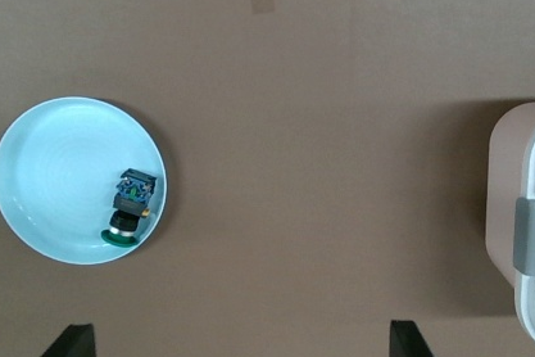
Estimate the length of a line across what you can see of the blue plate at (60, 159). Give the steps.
Actual size ≈ 18.2 cm
Opposite edges: (80, 98), (80, 263)
Size in pixels = 263 - 98 = 165 px
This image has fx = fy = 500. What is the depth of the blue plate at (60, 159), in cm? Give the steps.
Distance = focal length × actual size / size in pixels = 500 × 18.2 / 165 = 55.2 cm
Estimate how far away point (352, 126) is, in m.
0.540
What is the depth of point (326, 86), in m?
0.532
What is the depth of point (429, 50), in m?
0.526
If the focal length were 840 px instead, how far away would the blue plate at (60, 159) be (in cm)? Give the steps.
Distance = focal length × actual size / size in pixels = 840 × 18.2 / 165 = 92.7 cm
